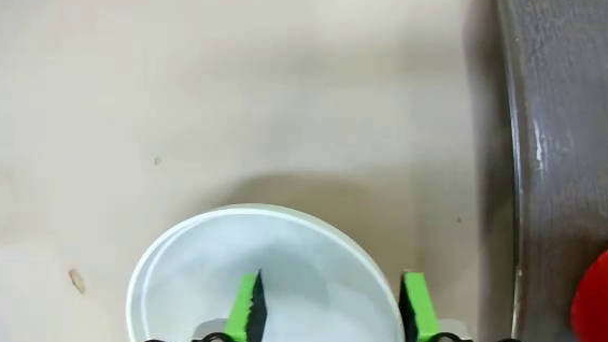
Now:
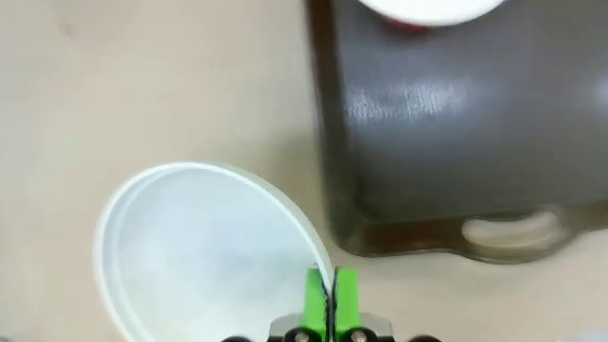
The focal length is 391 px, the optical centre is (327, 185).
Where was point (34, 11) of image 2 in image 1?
[14, 223]
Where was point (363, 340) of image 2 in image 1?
on the gripper
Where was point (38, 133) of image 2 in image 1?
out of view
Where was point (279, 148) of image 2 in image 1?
out of view
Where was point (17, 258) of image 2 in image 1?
out of view
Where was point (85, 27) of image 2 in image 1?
[109, 287]
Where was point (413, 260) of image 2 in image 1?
out of view
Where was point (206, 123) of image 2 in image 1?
out of view
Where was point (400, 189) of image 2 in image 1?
out of view
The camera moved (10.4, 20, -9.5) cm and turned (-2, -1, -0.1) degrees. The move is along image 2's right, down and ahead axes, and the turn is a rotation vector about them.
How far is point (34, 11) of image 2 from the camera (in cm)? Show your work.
In image 1: (14, 223)
Lens distortion: too large to triangulate
Estimated depth: about 29.8 cm
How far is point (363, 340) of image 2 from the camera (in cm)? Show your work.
In image 1: it moves with the camera, so can't triangulate
Estimated depth: about 10.2 cm
